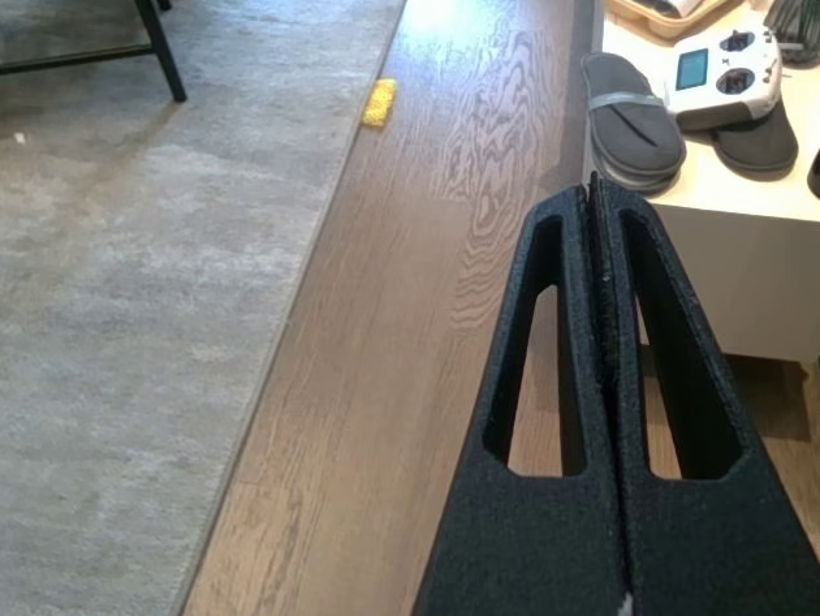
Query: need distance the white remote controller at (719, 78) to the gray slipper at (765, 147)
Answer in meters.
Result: 0.118
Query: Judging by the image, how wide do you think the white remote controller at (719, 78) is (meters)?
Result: 0.158
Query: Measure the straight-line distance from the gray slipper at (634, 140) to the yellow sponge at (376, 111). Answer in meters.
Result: 0.839
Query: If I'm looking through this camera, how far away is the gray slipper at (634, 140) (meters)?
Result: 1.089
